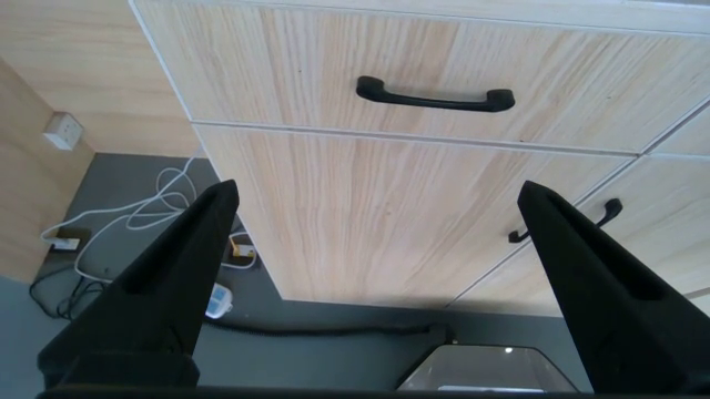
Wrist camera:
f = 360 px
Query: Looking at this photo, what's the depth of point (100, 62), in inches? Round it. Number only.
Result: 34
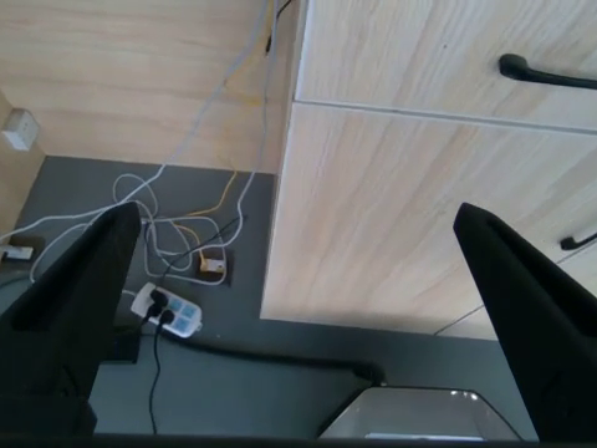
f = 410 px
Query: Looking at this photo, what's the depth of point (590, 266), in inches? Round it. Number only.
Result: 26
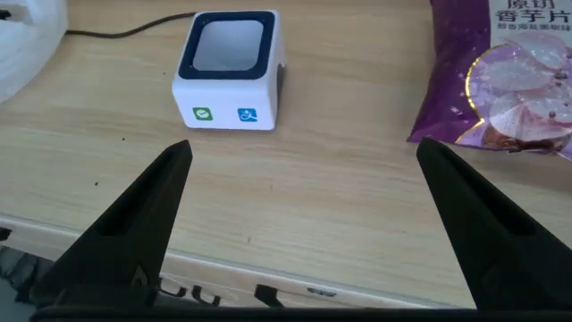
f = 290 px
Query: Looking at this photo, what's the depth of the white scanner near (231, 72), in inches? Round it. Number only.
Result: 10
